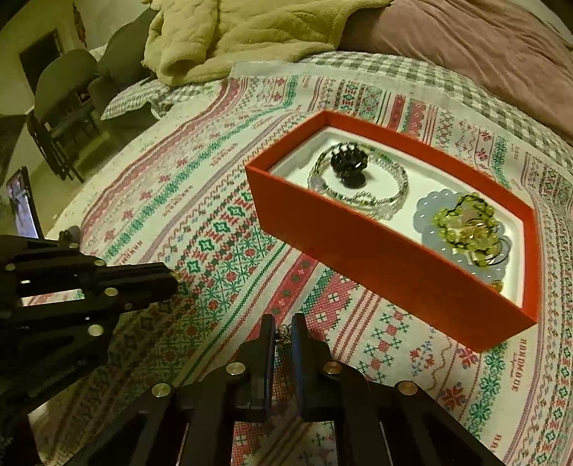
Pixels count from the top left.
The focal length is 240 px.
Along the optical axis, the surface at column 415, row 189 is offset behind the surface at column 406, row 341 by 2.5 centimetres.
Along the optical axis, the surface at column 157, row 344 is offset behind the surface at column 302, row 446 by 4.0 centimetres.
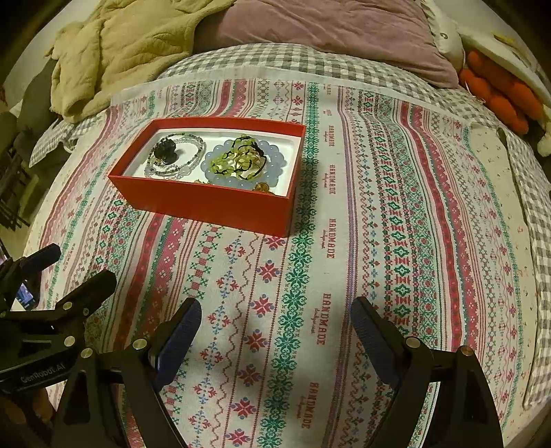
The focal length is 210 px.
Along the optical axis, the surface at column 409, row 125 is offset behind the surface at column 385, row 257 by 9.6 centimetres.
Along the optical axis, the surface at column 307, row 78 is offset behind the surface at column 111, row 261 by 9.9 centimetres.
